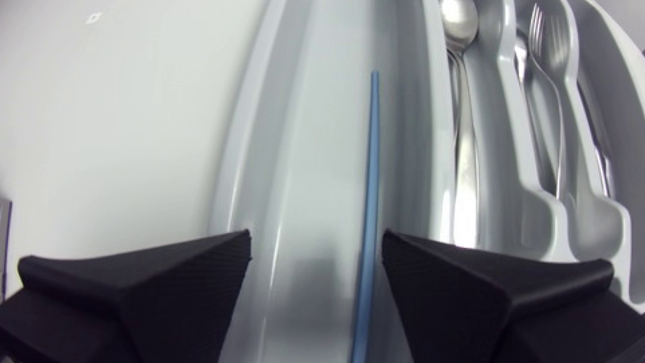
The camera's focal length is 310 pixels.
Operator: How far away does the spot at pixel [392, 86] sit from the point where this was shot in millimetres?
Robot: 183 mm
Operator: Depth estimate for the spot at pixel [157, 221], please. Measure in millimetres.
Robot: 157 mm
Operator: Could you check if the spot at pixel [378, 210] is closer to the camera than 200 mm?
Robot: yes
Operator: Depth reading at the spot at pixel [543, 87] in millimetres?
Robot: 182 mm
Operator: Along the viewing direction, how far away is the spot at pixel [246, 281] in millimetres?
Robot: 131 mm
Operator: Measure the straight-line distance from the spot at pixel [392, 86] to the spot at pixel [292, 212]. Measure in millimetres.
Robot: 100 mm
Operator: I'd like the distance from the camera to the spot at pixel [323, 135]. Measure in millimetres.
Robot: 173 mm
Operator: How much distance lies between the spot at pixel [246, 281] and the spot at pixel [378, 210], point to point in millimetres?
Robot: 76 mm
